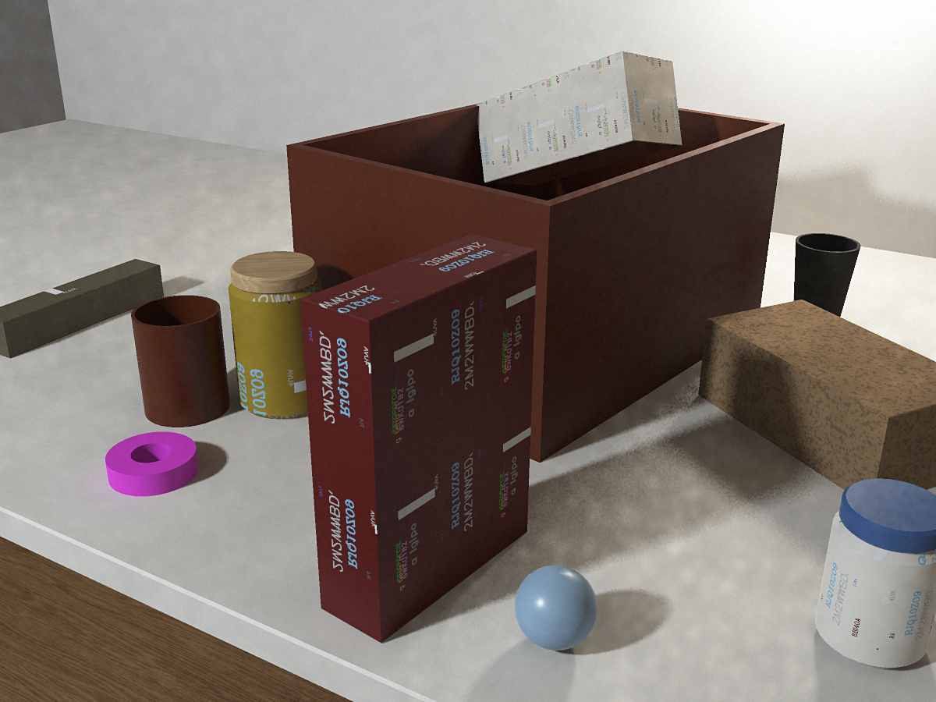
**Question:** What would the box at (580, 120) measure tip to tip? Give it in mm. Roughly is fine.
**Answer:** 216mm

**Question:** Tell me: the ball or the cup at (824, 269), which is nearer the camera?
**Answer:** the ball

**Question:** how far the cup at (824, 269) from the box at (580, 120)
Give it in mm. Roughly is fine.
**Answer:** 300mm

